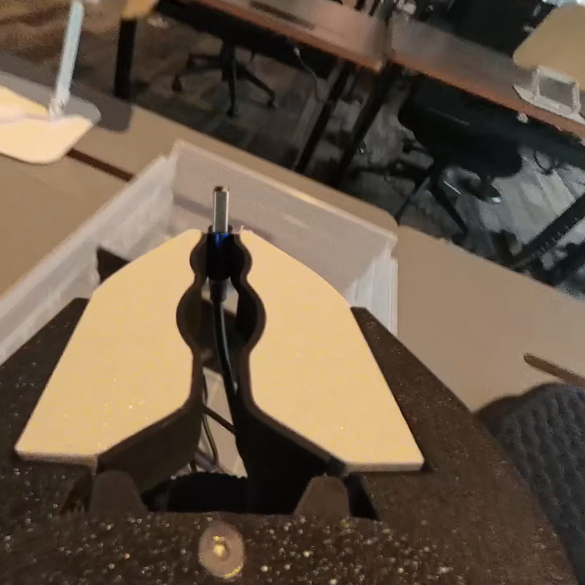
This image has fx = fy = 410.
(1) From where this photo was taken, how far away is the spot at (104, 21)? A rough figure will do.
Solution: 264 centimetres
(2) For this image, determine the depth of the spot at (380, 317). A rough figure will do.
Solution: 31 centimetres
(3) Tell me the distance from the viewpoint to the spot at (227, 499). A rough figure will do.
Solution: 25 centimetres
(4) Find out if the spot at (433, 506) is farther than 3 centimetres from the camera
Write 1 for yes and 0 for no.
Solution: 1
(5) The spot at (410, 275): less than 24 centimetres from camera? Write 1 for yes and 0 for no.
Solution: 0
